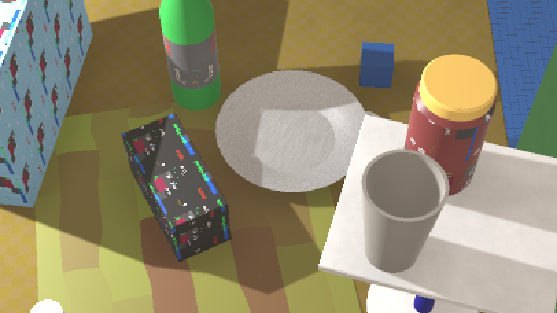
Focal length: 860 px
Q1. I'd like the distance from the camera to the box near <177, 187>. (Unit: millimeters)
A1. 913

Q2. How far does the spot at <25, 283> lie from the point of view of this shot (millimeters)?
A2. 931

Q3. Of the spot at <206, 59> and the spot at <398, 183>, which has the smaller depth?
A3. spot at <398, 183>

Q4. Quick one: depth of the plate near <290, 131> (millimeters)?
A4. 1045

Q5. The spot at <8, 304> is how far from the camera (millimeters)?
A5. 916

